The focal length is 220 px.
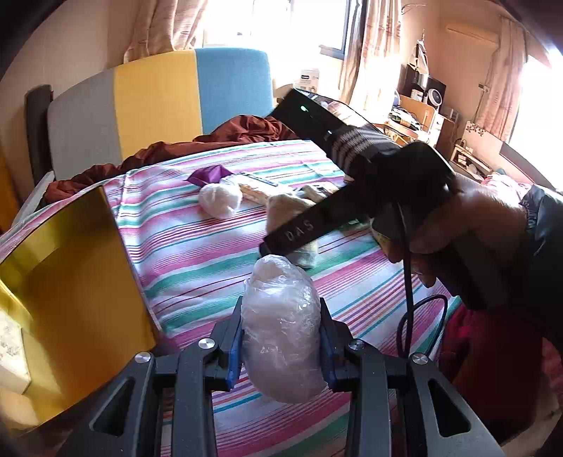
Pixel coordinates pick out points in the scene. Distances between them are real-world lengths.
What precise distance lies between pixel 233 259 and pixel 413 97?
8.339 ft

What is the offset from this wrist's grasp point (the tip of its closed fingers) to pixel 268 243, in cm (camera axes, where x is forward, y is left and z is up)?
(1.9, 0.8, 3.7)

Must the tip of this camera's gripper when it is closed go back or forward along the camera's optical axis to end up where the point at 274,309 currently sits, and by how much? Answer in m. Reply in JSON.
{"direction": "back", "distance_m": 0.044}

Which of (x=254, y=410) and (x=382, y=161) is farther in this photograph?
(x=254, y=410)

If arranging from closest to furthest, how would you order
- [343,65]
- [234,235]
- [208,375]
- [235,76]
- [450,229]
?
[208,375] → [450,229] → [234,235] → [235,76] → [343,65]

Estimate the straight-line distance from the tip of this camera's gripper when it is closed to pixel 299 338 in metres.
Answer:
0.049

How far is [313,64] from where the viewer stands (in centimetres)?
111.4

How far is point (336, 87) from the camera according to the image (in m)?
1.314

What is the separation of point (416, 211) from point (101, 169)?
2.077 ft

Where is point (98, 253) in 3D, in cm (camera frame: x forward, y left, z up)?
(20.6, 23.5, -1.0)

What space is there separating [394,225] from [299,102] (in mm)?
95

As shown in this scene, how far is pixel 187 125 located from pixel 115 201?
2.230ft

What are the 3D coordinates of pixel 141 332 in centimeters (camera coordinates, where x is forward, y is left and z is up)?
(15.3, 12.3, -7.8)

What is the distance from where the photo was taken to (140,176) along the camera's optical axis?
1.148 ft

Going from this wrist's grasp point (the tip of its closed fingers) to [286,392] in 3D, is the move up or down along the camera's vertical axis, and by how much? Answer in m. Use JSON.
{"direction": "down", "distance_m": 0.028}

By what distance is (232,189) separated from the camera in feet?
0.854

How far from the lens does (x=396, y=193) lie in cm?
9.7

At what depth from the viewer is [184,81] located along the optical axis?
65.7 cm

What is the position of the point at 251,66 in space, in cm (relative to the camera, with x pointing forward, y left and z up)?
(76.0, 13.8, 85.5)

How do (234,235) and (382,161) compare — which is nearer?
(382,161)

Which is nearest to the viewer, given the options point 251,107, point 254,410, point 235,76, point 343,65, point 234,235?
point 254,410

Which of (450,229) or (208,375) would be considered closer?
(208,375)

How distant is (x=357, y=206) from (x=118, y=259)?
25.6 cm

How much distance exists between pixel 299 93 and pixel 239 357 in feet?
0.488

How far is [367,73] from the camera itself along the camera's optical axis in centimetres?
115.6

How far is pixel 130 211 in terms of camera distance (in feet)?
0.911

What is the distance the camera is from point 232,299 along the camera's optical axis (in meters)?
0.185
